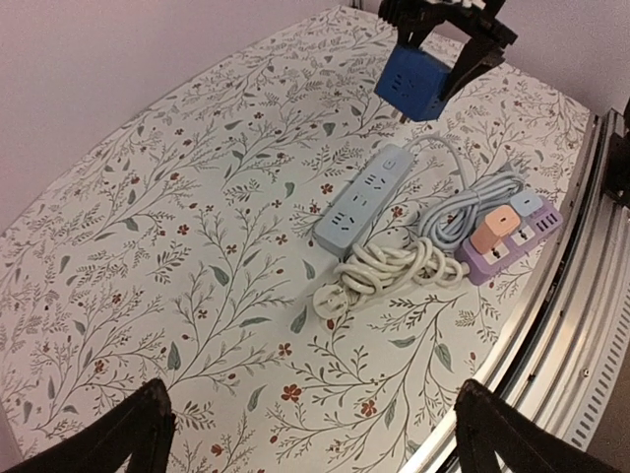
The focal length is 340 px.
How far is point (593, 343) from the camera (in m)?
0.287
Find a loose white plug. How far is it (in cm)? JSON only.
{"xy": [333, 301], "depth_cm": 30.7}
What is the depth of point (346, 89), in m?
0.557
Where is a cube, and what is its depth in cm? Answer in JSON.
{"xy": [413, 84], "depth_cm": 29.0}
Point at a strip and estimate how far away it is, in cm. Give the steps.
Pixel: (362, 200)
Opposite edges: (348, 184), (380, 211)
Apparent size = sqrt((380 - 348)**2 + (211 - 184)**2) = 42 px
Real size ~ 5.0 cm
Distance from the camera = focal length * real size / apparent size = 340 * 5.0 / 42 = 40.5 cm
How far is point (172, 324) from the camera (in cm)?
35.4
